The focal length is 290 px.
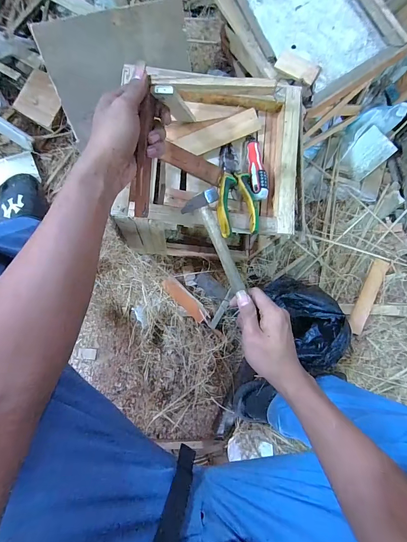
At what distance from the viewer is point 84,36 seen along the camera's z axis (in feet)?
1.878

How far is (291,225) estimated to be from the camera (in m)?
0.455

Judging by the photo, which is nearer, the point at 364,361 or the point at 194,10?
the point at 364,361

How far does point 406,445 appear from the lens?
0.390m

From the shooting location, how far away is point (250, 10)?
21.64 inches

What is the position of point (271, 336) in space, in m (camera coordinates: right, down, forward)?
(0.084, 0.081, 0.363)

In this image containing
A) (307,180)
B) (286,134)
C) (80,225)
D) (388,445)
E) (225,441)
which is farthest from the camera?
(307,180)

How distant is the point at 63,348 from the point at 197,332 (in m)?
0.428

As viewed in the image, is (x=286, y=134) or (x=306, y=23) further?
(x=306, y=23)

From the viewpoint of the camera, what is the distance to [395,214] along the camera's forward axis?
2.519 ft

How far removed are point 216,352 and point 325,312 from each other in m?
0.260

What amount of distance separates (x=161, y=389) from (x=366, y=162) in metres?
0.768

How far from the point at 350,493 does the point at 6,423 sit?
1.095ft

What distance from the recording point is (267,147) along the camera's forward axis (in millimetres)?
505

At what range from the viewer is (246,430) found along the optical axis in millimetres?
683

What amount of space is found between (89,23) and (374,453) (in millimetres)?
819

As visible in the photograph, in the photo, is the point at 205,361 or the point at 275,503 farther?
the point at 205,361

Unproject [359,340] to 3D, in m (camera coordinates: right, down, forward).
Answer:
(0.383, 0.170, 0.720)

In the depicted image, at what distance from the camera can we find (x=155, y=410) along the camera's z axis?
661 millimetres

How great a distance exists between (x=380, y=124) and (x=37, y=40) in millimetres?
788

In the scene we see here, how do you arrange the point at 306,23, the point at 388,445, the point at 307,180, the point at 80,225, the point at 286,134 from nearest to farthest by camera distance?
the point at 80,225
the point at 388,445
the point at 286,134
the point at 306,23
the point at 307,180

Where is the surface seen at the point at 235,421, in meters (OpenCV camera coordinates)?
(0.073, 0.348, 0.681)

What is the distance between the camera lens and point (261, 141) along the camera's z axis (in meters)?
0.506
